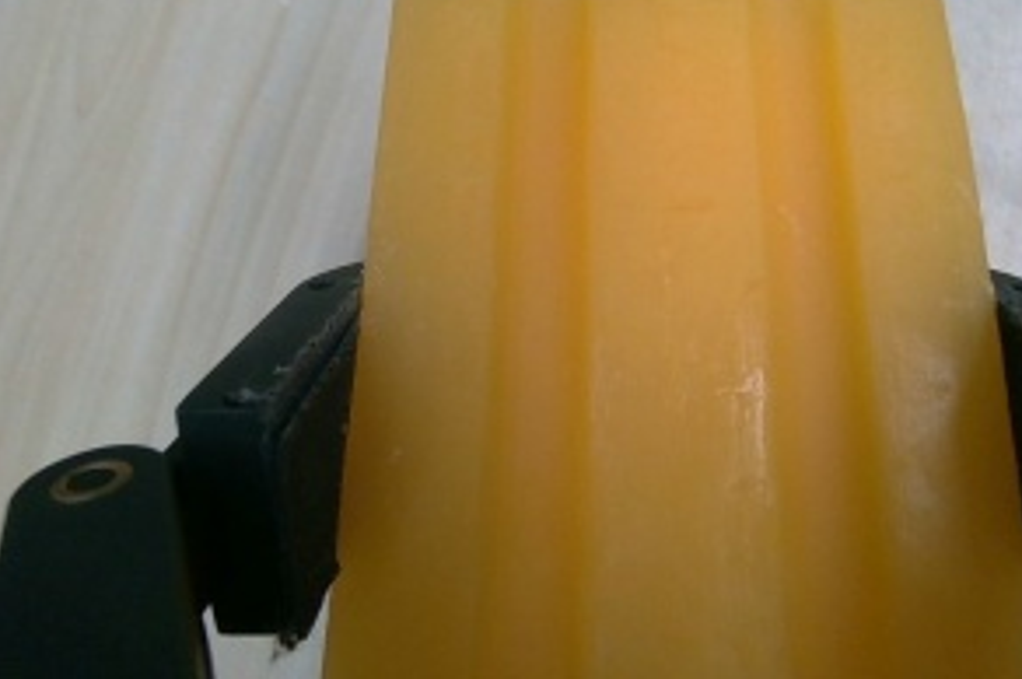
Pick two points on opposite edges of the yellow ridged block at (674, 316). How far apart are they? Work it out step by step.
Real size ~ 6.5 cm
Edges: (365, 316), (992, 316)
Size in pixels = 992 - 365 = 627 px
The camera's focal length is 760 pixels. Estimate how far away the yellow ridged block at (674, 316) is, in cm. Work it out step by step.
Depth = focal length * real size / size in pixels = 760 * 6.5 / 627 = 7.9 cm
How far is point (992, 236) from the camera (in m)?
0.205
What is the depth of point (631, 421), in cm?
7.5
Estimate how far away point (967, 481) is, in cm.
7.5
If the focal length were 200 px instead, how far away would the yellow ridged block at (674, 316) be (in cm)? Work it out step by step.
Depth = focal length * real size / size in pixels = 200 * 6.5 / 627 = 2.1 cm
